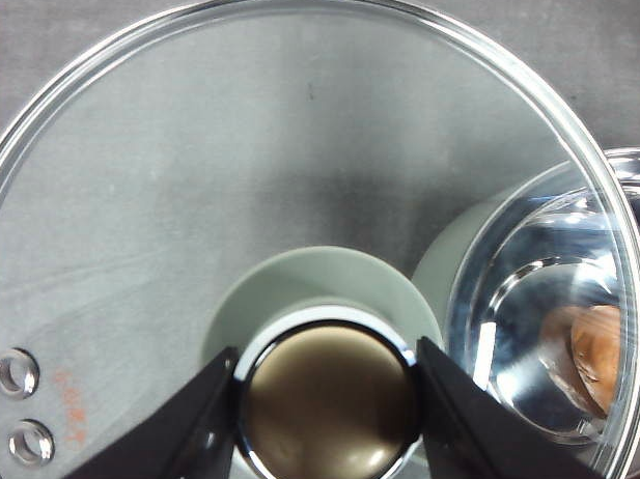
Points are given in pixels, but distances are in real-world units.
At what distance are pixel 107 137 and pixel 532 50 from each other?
1.284ft

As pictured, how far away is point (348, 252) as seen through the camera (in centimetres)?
13.0

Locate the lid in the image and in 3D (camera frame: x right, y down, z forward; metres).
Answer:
(302, 201), at (-0.015, -0.033, 0.412)

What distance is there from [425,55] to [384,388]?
0.394m

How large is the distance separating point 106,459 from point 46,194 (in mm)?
403

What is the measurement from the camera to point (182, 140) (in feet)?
1.387

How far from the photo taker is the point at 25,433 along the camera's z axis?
0.382m

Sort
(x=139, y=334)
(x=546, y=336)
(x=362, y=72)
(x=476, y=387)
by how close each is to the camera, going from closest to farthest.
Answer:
1. (x=476, y=387)
2. (x=546, y=336)
3. (x=139, y=334)
4. (x=362, y=72)

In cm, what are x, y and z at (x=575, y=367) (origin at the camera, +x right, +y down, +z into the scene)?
(17.8, 9.0, 32.6)

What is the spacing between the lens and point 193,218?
0.411 metres

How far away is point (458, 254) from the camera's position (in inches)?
10.43

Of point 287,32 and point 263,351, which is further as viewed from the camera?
point 287,32

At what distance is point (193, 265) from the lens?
404mm

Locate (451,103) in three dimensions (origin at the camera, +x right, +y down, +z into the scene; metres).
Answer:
(0.119, -0.123, 0.424)

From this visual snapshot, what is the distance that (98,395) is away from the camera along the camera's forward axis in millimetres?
387

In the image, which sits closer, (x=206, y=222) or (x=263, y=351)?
(x=263, y=351)

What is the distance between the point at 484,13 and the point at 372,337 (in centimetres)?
42.9

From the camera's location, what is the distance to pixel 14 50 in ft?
1.441
